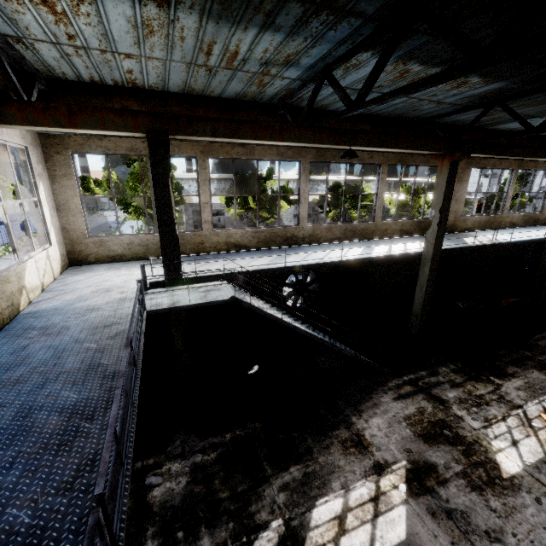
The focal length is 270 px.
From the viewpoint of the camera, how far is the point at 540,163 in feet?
54.3

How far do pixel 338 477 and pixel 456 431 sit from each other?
12.9ft

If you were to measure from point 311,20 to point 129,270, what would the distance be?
26.2 ft

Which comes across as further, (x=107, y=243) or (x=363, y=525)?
(x=107, y=243)

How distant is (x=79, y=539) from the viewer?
215cm

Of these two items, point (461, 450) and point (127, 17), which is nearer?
point (127, 17)

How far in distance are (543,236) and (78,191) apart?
21686mm

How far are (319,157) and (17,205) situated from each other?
205 feet

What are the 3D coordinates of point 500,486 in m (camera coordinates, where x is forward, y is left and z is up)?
(6.41, -5.34, -5.01)

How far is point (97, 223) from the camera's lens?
50500 mm

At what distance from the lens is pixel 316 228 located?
39.9ft

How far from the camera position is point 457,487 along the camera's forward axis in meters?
6.38

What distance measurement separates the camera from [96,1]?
179 inches

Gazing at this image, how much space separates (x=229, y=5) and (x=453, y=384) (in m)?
12.2

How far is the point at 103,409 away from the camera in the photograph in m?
3.39

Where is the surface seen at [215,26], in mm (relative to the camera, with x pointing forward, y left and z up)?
(5270, 1112, 4751)

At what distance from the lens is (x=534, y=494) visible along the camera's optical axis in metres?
6.25

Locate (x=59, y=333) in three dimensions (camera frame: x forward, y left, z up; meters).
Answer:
(5.07, 3.97, -1.13)

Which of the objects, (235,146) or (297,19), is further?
(235,146)

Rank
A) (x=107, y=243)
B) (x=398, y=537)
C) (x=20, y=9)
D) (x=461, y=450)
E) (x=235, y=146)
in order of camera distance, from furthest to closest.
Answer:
(x=235, y=146), (x=107, y=243), (x=461, y=450), (x=398, y=537), (x=20, y=9)

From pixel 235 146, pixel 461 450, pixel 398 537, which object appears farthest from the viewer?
pixel 235 146

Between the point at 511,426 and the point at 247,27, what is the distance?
12.2 m

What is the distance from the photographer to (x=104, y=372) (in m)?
4.05
